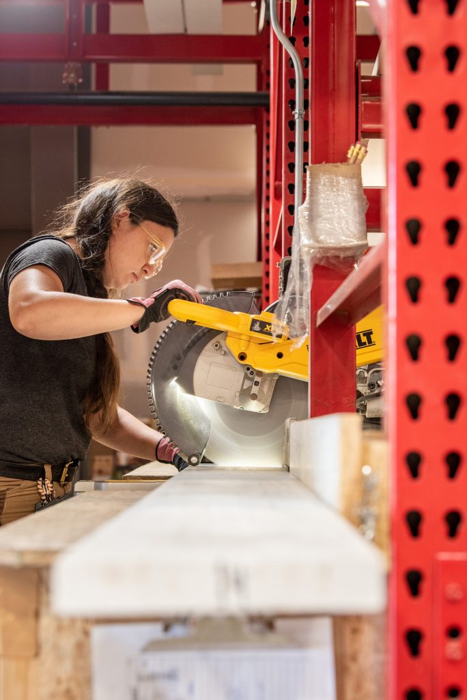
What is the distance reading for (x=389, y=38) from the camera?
0.77m

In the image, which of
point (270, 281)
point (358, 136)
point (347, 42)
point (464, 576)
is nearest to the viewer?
point (464, 576)

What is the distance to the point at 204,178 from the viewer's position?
5.86 m

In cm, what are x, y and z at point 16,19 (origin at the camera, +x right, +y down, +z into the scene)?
(-187, -285, 565)

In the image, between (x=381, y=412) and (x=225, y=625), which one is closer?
(x=225, y=625)

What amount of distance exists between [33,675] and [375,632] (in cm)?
45

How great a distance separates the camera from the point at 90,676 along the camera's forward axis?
0.83 meters

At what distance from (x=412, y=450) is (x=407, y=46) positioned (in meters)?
0.47

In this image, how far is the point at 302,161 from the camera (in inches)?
66.5

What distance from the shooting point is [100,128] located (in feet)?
19.4

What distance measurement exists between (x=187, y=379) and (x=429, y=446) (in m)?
1.28

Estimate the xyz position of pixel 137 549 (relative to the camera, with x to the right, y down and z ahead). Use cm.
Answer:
(-9, 18, 60)

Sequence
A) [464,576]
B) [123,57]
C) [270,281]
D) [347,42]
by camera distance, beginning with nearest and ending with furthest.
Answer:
[464,576], [347,42], [270,281], [123,57]

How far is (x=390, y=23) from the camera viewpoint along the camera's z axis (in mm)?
770

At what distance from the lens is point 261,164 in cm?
460

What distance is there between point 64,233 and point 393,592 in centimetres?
180

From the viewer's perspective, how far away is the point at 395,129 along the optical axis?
2.48 ft

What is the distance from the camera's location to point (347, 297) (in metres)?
1.09

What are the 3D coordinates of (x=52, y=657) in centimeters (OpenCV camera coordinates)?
(-24, 40, 85)

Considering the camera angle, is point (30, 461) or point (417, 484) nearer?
point (417, 484)

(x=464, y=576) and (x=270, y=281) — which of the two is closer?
(x=464, y=576)

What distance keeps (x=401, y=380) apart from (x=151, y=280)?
189 inches

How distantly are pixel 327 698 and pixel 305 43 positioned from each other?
2056 millimetres
